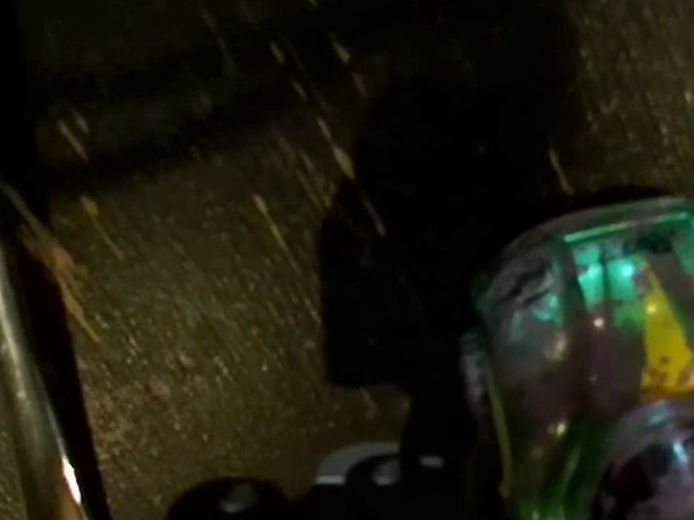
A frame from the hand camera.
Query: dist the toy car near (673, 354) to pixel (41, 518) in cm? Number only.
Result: 11.6
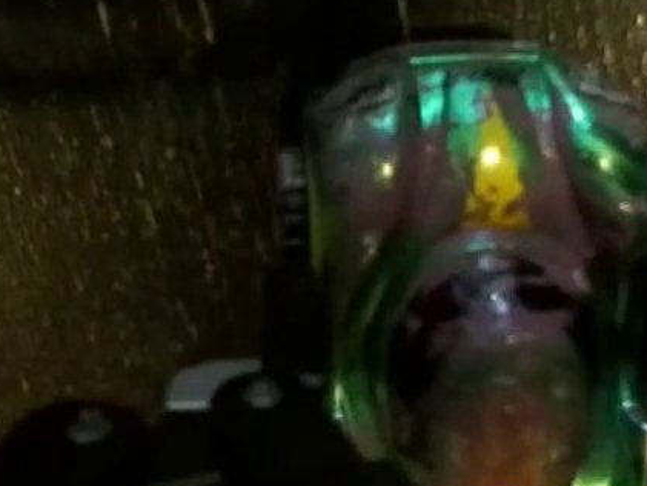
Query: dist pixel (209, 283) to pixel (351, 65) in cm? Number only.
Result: 4.5
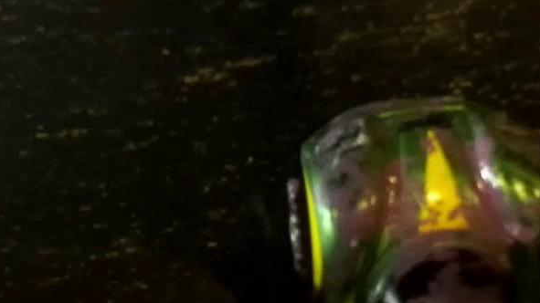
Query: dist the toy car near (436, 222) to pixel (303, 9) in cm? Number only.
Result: 5.7
